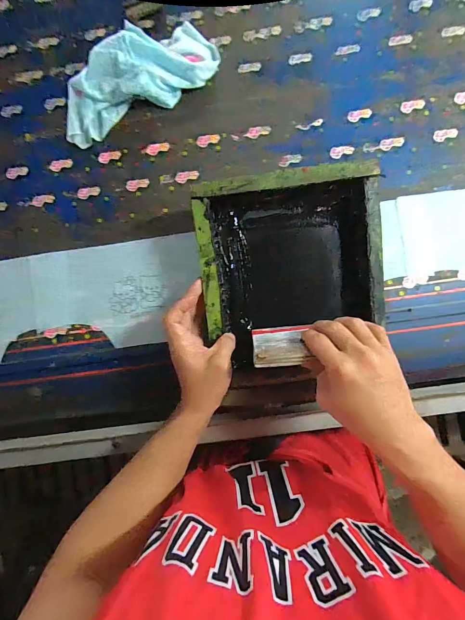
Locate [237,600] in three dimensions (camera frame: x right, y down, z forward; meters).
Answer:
(0.004, 0.207, 0.230)

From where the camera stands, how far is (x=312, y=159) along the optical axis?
475 millimetres

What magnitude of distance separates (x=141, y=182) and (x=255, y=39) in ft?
0.921

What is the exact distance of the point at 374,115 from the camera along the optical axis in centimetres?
47.3

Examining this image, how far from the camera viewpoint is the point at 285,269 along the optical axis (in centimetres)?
44.8

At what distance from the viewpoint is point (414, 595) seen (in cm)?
23.5

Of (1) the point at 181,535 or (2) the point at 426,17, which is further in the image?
(2) the point at 426,17

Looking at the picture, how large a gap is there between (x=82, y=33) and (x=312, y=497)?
742 mm

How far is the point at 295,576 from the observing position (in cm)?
26.6

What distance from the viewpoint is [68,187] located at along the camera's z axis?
0.496 m

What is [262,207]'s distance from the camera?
1.401ft

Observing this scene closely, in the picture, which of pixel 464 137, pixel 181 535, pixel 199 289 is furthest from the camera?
pixel 464 137

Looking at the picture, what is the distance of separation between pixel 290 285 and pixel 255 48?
1.218 ft

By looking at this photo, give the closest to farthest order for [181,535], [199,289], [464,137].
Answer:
[181,535]
[199,289]
[464,137]

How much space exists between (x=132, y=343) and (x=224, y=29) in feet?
1.655

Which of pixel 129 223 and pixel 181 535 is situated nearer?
pixel 181 535

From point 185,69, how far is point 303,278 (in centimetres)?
35.2

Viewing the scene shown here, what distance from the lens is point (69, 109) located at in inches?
19.75

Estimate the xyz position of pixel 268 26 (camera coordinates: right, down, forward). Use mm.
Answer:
(56, -435, 494)

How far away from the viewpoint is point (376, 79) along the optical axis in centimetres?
47.5

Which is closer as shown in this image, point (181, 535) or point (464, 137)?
point (181, 535)

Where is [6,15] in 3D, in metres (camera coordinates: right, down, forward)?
(-0.371, -0.482, 0.529)

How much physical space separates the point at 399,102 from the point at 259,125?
205 millimetres
